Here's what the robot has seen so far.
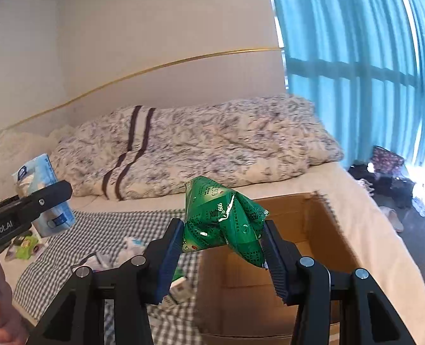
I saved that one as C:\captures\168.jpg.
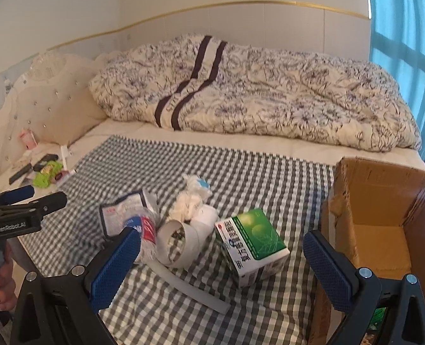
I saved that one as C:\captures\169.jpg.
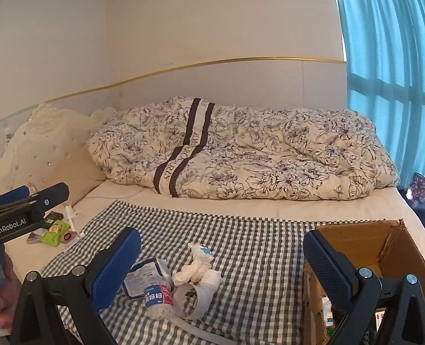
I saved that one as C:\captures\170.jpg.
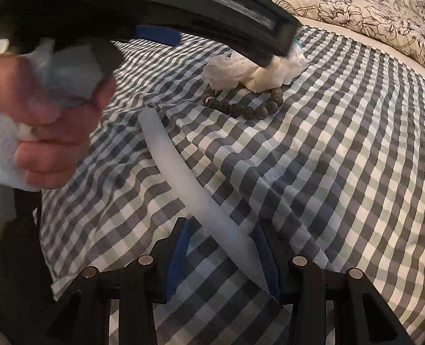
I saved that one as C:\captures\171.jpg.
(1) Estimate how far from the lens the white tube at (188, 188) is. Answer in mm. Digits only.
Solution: 135
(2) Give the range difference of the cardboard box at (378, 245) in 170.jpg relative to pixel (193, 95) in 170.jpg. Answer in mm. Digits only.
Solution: -1142
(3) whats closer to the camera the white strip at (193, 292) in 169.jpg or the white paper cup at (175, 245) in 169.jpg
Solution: white strip
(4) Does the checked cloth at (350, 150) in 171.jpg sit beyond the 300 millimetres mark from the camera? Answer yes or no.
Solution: no
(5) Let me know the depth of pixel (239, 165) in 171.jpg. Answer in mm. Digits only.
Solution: 135
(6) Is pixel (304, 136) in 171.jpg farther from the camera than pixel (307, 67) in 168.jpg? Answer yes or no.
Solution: no
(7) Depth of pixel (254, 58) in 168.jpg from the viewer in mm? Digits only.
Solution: 1208
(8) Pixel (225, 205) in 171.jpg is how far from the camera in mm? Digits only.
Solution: 130
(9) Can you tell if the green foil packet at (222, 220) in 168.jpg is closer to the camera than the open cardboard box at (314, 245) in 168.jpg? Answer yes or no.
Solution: yes
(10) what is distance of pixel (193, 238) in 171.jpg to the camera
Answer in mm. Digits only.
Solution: 117
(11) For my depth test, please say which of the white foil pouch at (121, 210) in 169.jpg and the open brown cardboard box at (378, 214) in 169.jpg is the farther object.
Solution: white foil pouch
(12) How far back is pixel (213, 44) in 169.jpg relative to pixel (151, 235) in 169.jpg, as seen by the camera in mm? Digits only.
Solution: 618
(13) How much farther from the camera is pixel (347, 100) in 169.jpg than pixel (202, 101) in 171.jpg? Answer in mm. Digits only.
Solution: 365
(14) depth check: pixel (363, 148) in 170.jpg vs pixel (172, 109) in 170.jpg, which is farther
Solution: pixel (172, 109) in 170.jpg
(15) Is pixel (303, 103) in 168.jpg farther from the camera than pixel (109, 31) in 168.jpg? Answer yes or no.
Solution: no
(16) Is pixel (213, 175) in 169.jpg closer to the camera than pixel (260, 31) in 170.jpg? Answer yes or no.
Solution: yes
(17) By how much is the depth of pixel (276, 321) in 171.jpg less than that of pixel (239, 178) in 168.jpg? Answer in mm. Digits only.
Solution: 639
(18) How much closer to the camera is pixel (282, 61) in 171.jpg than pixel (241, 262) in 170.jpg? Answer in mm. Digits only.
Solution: 314
